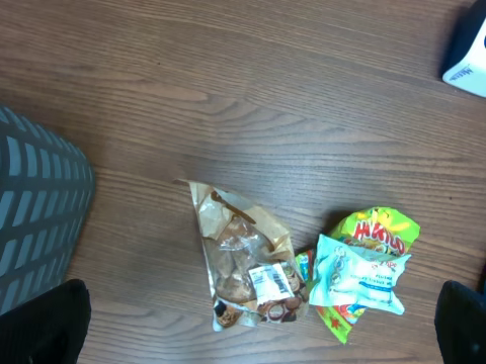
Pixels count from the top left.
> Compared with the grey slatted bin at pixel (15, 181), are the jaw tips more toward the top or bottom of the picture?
bottom
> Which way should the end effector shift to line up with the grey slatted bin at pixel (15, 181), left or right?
left
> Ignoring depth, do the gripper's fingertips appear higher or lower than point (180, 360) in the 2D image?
higher
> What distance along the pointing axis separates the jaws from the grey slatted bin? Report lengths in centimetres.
11.1 centimeters
